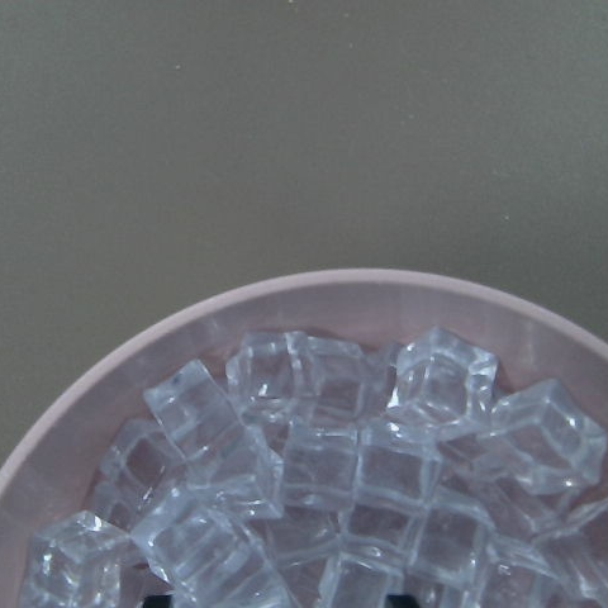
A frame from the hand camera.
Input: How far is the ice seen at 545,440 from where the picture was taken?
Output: 6.4 in
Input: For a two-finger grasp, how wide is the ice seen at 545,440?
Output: 1.3 in
